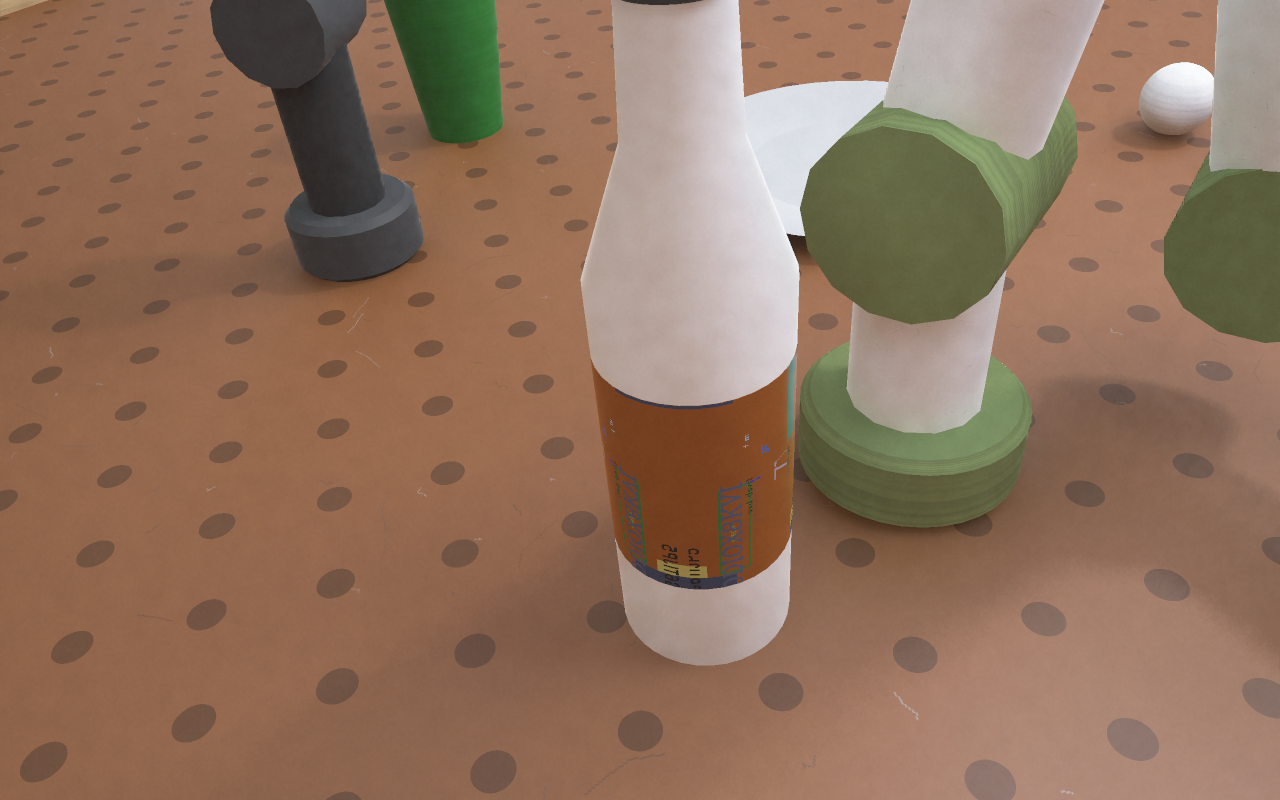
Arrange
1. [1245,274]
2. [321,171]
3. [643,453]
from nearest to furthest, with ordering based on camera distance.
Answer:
[643,453], [1245,274], [321,171]

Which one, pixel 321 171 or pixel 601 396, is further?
pixel 321 171

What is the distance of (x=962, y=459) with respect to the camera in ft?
1.146

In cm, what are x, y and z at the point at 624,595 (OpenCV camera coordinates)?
(-0.5, 6.9, 34.0)

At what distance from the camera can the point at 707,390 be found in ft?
0.836

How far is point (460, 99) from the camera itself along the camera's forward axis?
65.9 cm

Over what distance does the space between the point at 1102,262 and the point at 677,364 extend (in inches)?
13.70

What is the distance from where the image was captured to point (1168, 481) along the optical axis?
38.0 cm

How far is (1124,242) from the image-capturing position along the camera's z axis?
0.516m

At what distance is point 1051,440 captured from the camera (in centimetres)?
40.3

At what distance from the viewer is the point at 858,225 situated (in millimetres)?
309

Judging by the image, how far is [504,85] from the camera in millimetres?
761

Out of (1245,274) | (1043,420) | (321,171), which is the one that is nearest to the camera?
(1245,274)

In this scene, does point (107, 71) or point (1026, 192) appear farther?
point (107, 71)

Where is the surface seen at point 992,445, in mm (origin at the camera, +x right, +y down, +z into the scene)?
(128, 17, 353)

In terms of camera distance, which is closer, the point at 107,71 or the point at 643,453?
the point at 643,453

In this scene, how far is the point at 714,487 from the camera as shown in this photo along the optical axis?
277 mm

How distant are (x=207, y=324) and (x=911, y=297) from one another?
1.259 ft

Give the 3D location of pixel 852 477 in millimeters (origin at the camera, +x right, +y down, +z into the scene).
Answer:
(80, 29, 364)

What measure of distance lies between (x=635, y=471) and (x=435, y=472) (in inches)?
6.33

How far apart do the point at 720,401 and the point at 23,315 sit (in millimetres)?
470

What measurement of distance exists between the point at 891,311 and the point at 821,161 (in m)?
0.055

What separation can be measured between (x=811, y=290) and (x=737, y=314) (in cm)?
27.0
